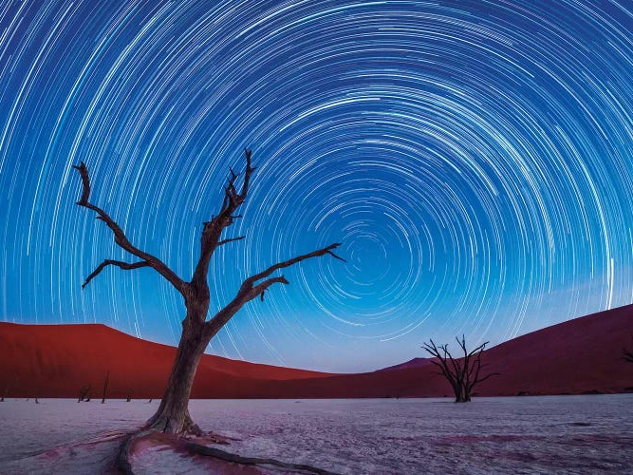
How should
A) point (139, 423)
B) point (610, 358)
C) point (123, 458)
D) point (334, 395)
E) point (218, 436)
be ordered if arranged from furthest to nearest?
point (334, 395) → point (610, 358) → point (139, 423) → point (218, 436) → point (123, 458)

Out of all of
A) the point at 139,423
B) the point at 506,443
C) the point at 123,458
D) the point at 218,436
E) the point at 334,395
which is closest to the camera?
the point at 123,458

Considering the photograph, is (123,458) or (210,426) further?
(210,426)

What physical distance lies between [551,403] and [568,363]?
3746 centimetres

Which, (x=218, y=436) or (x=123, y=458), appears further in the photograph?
(x=218, y=436)

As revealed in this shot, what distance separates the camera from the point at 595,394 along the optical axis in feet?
120

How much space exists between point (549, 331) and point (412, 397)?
37.9m

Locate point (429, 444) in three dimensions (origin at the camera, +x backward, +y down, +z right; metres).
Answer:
(-8.49, 4.69, 2.56)

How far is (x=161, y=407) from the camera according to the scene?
31.1 feet

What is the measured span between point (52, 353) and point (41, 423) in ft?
250

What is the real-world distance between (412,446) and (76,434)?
9.48 metres

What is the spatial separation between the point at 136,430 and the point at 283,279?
5.23m

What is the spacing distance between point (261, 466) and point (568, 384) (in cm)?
5544

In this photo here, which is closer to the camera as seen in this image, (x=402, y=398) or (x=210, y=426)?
(x=210, y=426)

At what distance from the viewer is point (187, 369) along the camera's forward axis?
31.6 feet

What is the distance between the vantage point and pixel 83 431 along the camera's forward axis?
11.6m

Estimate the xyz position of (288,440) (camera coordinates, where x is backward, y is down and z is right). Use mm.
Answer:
(-9775, 5313, -725)

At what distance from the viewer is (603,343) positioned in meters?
57.7

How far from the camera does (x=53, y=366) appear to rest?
71710 millimetres

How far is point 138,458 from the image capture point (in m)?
6.09

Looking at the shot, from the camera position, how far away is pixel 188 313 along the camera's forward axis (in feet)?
33.2

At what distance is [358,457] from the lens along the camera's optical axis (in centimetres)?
699

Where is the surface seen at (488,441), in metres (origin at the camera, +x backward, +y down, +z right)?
(-8.59, 4.68, 3.94)
